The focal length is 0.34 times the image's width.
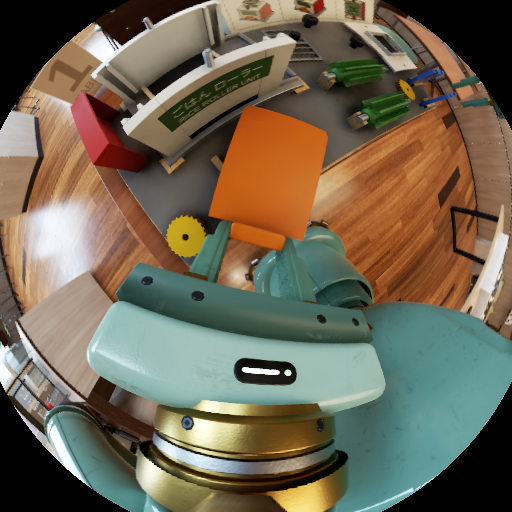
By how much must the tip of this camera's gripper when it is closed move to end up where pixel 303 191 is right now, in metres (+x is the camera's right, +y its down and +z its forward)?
(0.045, -0.045, -0.003)

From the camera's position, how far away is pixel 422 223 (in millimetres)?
979

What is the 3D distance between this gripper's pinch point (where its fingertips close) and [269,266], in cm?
56.3

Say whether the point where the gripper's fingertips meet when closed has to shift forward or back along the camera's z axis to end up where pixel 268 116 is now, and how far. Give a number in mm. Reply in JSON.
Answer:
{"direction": "back", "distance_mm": 23}

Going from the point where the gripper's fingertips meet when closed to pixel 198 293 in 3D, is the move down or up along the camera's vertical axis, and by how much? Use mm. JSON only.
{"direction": "down", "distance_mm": 29}

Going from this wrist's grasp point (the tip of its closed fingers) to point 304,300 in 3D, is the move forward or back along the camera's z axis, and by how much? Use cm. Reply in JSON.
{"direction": "back", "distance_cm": 6.3}

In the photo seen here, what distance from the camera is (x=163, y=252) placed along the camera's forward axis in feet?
0.698

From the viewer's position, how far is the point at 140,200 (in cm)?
17.7

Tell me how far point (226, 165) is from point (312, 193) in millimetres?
84

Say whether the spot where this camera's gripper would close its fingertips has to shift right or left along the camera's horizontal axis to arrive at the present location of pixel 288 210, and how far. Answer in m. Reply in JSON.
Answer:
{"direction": "right", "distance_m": 0.031}

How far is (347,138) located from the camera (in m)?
0.169

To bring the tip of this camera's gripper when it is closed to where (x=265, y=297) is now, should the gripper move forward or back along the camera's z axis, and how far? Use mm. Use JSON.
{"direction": "back", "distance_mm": 85}

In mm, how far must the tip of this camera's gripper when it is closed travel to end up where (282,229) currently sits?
27

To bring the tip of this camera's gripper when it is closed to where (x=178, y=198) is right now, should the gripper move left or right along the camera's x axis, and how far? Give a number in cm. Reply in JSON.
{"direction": "left", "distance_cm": 9.1}

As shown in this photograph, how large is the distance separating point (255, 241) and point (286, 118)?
0.130 m

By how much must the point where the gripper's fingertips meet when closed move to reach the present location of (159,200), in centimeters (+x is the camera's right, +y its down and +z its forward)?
(-11.7, -5.2, 2.8)

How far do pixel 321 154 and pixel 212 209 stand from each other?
120 mm

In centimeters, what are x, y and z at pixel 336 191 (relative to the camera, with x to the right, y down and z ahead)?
(46.8, -37.5, 87.5)

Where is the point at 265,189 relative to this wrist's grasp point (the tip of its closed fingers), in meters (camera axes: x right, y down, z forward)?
(0.009, -0.044, -0.007)

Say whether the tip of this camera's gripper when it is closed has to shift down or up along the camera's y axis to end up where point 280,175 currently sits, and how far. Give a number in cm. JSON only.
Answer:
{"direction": "up", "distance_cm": 5.8}
